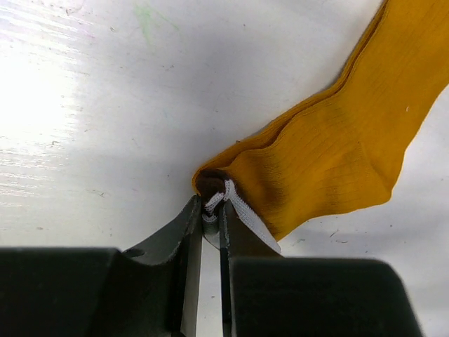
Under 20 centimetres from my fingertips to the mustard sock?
yes
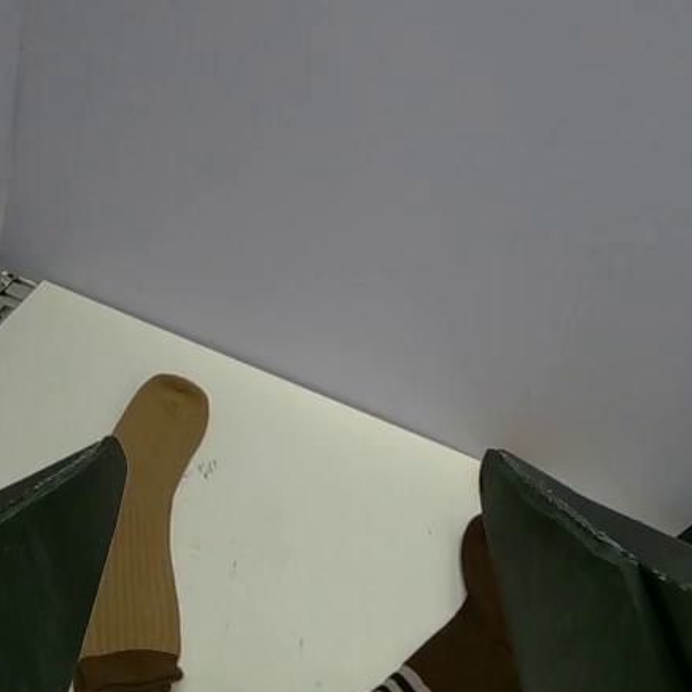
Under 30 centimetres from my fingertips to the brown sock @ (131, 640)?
no
